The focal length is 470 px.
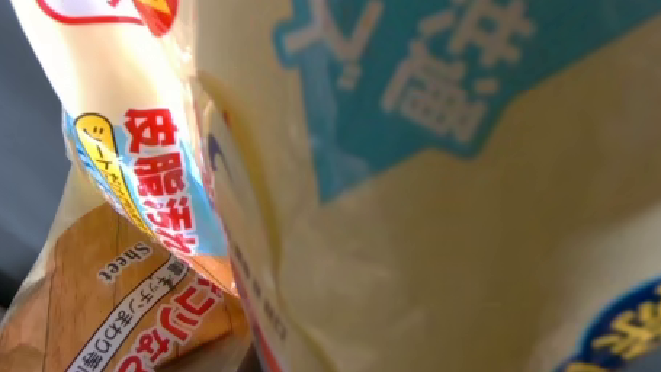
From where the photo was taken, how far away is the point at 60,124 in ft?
0.39

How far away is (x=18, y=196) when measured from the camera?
0.449 feet

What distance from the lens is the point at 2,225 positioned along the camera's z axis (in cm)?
14.4

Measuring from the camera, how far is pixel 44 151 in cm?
12.6

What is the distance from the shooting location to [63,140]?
122mm

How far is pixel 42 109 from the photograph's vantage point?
0.12m

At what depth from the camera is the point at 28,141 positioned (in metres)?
0.12

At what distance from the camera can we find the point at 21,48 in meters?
0.11

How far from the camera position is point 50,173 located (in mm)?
129
